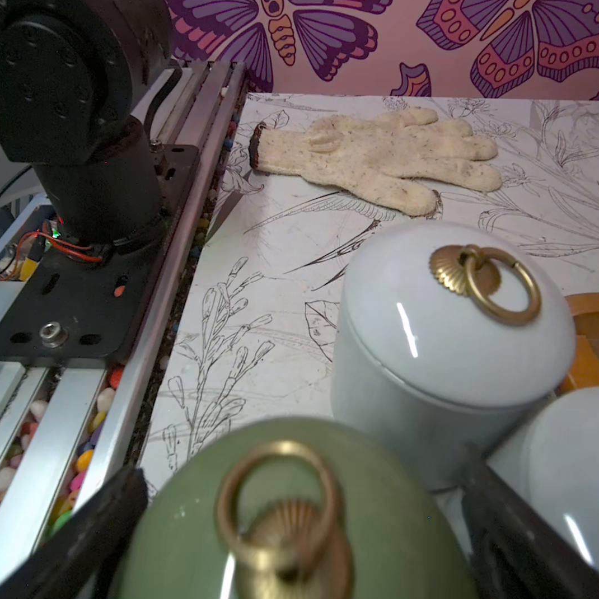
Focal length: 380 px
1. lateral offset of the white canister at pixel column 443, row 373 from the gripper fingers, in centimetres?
Right: 3.9 centimetres.
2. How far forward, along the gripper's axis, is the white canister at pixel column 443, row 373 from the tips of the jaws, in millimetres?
20 millimetres.
